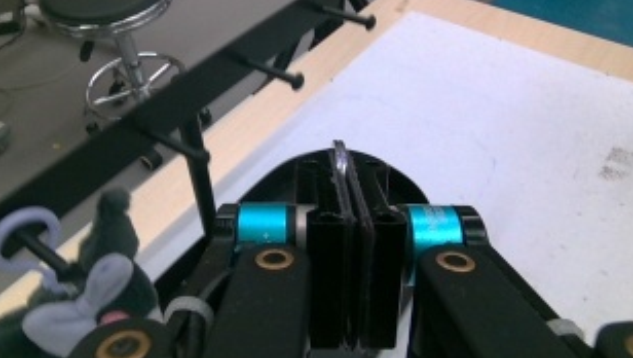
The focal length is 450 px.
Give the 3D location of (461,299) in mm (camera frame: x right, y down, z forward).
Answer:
(20, 17, 65)

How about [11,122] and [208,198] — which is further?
[11,122]

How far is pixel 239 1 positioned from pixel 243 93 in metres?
0.64

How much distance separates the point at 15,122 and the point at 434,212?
5.539ft

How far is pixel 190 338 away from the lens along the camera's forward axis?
0.06m

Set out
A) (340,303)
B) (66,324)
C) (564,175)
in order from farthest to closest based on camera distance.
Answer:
(564,175), (66,324), (340,303)

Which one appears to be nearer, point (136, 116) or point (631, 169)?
point (136, 116)

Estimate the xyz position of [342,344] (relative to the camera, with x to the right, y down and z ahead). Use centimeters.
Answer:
(0.5, 3.2, 8.8)

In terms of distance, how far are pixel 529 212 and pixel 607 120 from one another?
0.17 meters

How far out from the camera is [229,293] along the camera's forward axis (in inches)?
2.55

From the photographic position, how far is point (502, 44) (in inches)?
22.37

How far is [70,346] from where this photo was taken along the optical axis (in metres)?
0.19

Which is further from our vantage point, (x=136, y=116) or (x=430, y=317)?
(x=136, y=116)

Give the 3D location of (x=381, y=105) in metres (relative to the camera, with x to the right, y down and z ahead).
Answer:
(0.070, -0.080, 0.490)

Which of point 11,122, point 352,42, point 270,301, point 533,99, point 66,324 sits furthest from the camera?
point 11,122

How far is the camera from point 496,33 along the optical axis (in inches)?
24.36

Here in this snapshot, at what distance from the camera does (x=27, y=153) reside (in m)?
1.33

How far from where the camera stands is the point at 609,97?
502 mm

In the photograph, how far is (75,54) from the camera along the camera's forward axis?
1669 millimetres

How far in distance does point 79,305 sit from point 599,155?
1.521ft

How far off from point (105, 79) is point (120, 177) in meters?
0.45

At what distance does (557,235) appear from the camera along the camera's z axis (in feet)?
1.26

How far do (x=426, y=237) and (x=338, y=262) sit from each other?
0.058 ft
